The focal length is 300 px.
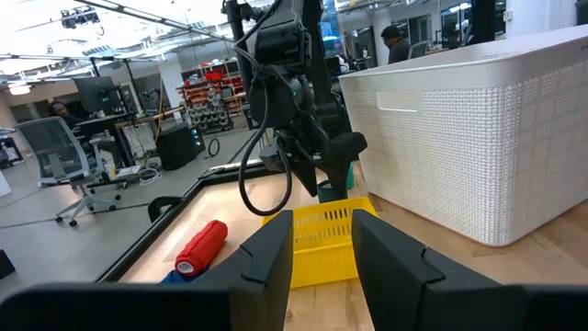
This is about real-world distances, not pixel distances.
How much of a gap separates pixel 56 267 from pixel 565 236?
304.0 cm

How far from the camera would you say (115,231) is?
9.052 feet

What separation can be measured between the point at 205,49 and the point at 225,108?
107.6cm

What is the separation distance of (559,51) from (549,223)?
0.21 meters

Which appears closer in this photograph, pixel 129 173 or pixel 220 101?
pixel 129 173

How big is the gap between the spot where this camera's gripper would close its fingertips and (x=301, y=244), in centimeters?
32.6

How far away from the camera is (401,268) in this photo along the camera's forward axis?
67 mm

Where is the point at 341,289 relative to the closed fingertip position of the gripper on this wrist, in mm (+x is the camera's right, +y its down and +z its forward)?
(40, 117, 225)

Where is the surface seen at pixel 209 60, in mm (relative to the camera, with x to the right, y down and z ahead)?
(-1509, -1868, 5103)

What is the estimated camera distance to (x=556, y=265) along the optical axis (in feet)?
0.98

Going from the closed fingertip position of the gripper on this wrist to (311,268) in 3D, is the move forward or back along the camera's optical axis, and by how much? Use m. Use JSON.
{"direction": "forward", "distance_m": 0.228}

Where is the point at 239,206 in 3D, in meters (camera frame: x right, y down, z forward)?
(-0.125, 0.082, 0.650)

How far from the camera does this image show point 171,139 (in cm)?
434.4

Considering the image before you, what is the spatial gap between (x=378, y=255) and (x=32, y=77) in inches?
256.40

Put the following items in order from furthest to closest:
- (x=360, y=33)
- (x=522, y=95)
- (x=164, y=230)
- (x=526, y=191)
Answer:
(x=360, y=33)
(x=164, y=230)
(x=526, y=191)
(x=522, y=95)

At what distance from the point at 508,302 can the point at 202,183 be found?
84.5cm

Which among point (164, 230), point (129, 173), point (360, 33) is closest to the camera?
point (164, 230)

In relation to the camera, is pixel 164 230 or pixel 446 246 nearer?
pixel 446 246

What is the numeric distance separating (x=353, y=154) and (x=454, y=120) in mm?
148

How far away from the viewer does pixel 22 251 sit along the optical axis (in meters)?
2.73

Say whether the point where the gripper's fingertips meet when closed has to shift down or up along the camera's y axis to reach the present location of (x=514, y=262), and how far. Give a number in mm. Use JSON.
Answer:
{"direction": "down", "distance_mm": 81}

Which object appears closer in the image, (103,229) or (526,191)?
(526,191)

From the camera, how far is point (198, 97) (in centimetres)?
493.4

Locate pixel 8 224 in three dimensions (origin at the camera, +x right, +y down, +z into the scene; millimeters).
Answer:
(-3479, 677, 3559)

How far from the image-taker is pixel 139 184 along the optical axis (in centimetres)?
407.2

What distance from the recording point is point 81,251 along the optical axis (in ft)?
8.16

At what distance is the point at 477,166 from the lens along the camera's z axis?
0.31 meters
